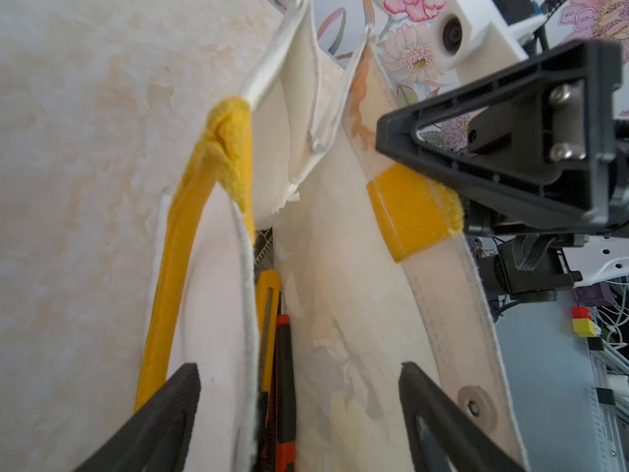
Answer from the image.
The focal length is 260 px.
* **range to the surface at <520, 218> (cm):** 11.4
* **depth reading for the surface at <561, 427> (cm):** 53.7
* **estimated 3D distance, the surface at <561, 427> to the surface at <498, 287> (cm):** 33.8
* **the surface at <101, 325> → the surface at <520, 218> length (cm):** 29.9
* **extra depth of the surface at <498, 287> over the surface at <101, 325> (cm):** 21.4
* **the surface at <282, 312> distance from lens (cm):** 27.6
